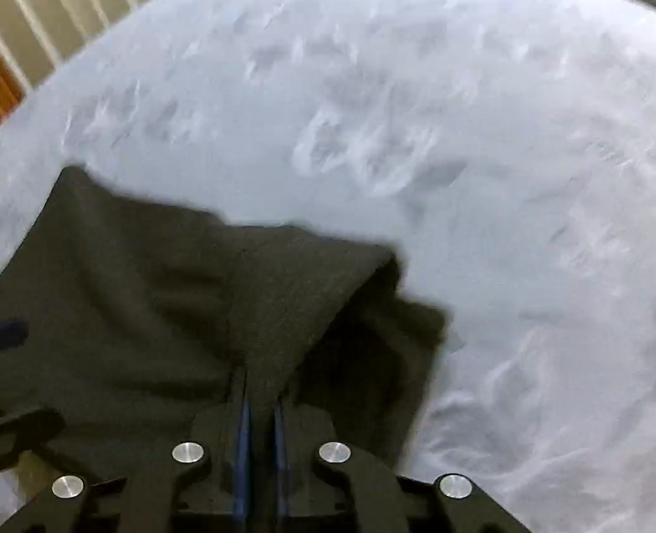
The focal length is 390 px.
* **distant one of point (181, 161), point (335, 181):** Point (181, 161)
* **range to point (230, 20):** 52cm
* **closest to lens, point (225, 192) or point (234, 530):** Point (234, 530)
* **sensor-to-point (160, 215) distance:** 25cm
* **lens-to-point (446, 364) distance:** 18cm
